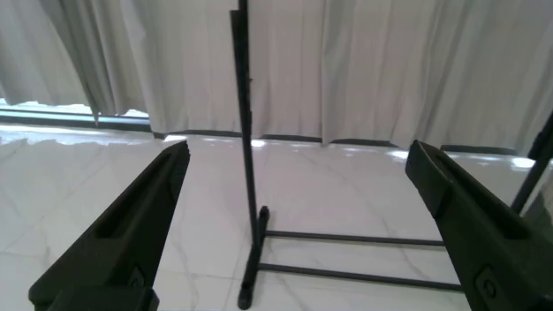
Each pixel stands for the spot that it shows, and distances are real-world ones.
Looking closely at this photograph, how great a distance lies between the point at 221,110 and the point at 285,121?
36.3 centimetres

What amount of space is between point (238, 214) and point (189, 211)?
0.638 feet

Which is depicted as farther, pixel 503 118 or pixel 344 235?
pixel 503 118

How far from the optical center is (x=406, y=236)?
3.394 ft

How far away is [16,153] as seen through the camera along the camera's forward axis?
1454 mm

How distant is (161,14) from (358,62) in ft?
3.213

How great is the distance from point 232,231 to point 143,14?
107.7cm

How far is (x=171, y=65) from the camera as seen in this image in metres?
1.490

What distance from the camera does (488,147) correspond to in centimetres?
151.4

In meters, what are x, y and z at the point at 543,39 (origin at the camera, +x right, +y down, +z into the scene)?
(1.183, -0.515, 1.262)

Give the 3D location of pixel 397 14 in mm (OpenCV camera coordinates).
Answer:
(547, -639, 1292)

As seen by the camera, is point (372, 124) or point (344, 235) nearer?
point (344, 235)

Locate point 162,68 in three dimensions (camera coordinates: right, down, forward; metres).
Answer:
(-0.593, -0.452, 1.484)

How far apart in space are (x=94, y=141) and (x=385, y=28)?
1.620 metres

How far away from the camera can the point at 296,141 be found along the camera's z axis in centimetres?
160.3

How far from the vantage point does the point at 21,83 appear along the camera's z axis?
1.661 metres

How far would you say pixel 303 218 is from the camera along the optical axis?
111.4cm

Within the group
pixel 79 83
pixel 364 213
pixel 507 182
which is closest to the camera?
pixel 364 213

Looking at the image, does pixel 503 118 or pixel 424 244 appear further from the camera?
pixel 503 118

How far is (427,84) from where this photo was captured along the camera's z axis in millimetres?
1357

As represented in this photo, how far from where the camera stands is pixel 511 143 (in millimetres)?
1486

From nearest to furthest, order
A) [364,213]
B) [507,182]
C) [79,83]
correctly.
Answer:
1. [364,213]
2. [507,182]
3. [79,83]

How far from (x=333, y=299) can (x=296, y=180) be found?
584 millimetres
